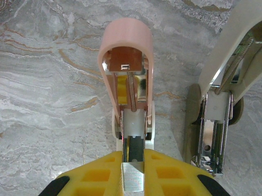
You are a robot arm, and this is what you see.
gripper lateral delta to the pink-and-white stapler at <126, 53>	0.3 cm left.
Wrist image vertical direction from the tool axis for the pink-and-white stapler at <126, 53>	Up.
